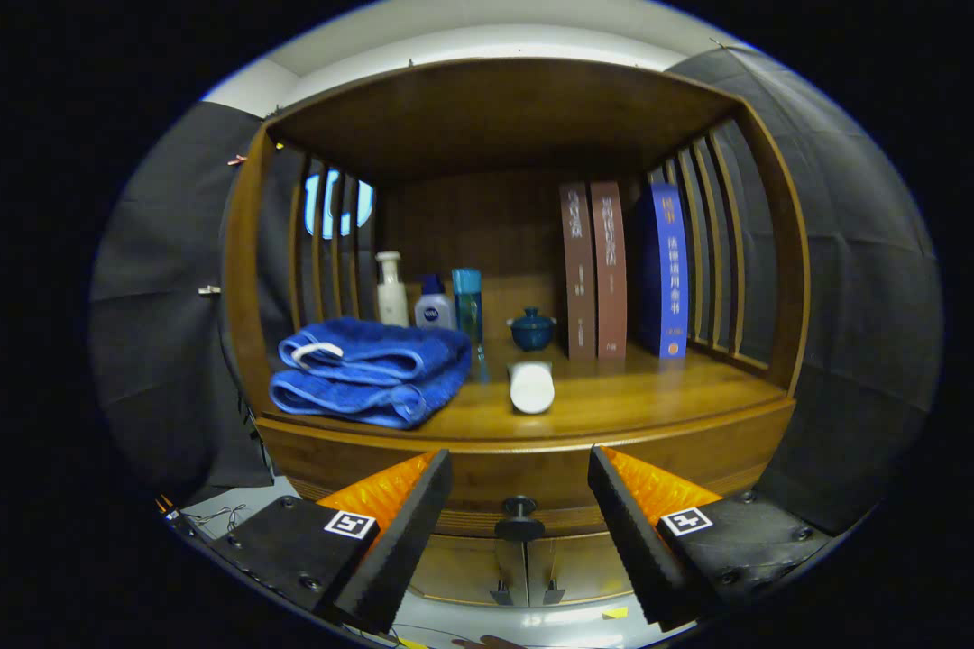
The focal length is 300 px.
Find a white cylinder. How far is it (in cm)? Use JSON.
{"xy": [531, 379], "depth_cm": 23.2}
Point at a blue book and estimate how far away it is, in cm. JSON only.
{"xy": [655, 233], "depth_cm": 33.2}
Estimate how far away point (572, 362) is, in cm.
36.5
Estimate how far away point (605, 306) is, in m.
0.366
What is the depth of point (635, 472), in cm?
10.8
